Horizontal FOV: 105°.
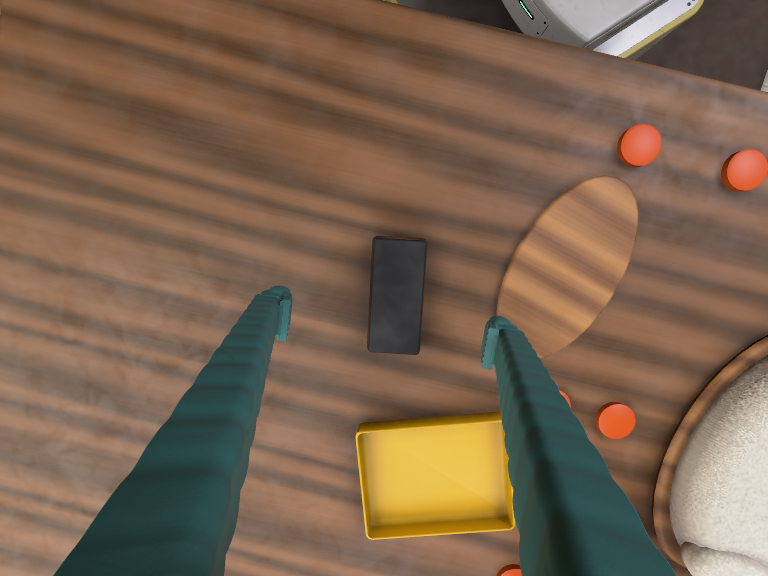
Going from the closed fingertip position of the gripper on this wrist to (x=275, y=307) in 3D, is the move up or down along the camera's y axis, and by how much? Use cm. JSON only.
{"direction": "up", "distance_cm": 2.0}

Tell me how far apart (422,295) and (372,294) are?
0.05 m

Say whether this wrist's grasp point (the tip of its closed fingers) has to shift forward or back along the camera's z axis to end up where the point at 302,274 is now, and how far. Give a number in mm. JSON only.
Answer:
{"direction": "forward", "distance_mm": 47}

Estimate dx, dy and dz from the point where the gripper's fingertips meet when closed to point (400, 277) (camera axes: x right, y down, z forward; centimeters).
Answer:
(1.4, -4.7, 1.2)

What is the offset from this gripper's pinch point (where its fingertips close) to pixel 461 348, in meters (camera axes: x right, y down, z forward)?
(0.090, 0.036, 0.054)

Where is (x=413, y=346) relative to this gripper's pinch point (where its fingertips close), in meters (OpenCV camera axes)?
(0.029, 0.027, 0.019)

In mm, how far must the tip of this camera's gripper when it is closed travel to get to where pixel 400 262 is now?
65

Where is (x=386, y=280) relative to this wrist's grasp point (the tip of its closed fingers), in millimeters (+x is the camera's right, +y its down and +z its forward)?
(-1, -44, 12)

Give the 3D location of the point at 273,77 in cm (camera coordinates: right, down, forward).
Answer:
(-12.2, -23.2, 32.6)

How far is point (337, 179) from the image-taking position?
0.34 m

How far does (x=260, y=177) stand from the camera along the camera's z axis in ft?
1.11

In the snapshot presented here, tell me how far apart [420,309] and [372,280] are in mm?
60

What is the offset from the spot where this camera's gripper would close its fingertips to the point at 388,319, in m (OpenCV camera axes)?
(0.002, -0.002, 0.017)

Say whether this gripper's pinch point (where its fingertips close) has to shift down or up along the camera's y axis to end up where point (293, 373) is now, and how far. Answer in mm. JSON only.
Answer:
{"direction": "down", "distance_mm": 68}

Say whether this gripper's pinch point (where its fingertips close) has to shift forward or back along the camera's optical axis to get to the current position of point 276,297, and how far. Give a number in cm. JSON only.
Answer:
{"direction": "back", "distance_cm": 3.0}

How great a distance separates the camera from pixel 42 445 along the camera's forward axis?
1.229 ft

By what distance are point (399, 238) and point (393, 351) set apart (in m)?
0.12

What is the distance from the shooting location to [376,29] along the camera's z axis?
320 millimetres

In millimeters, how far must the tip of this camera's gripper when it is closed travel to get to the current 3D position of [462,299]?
103

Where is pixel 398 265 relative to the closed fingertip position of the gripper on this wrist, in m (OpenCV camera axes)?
(0.012, -0.060, 0.011)
